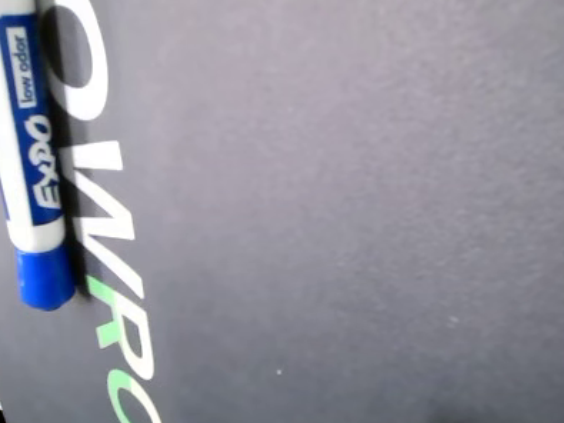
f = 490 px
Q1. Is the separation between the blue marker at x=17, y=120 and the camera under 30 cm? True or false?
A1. True

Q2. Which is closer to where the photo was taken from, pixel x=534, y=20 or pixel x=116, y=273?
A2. Pixel x=534, y=20

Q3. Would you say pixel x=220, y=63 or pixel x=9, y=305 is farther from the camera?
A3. Pixel x=9, y=305

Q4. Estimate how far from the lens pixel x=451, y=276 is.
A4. About 8.1 cm

